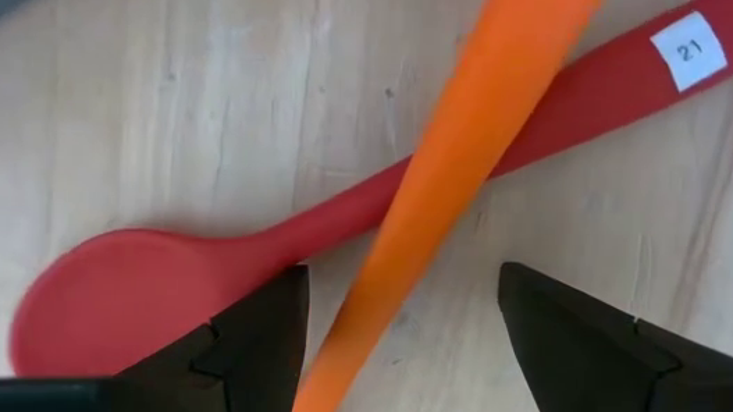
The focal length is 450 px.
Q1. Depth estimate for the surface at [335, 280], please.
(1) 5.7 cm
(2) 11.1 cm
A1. (2) 11.1 cm

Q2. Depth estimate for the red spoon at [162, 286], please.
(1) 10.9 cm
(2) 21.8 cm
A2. (1) 10.9 cm

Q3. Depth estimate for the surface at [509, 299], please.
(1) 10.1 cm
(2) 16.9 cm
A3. (1) 10.1 cm

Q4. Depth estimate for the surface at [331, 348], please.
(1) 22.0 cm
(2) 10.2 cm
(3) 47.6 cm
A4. (2) 10.2 cm

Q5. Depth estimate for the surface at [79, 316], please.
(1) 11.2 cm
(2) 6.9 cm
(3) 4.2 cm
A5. (1) 11.2 cm

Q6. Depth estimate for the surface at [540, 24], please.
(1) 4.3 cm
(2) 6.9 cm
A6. (2) 6.9 cm

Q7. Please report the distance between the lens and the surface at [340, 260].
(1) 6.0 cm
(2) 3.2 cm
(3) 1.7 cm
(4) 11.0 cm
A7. (4) 11.0 cm

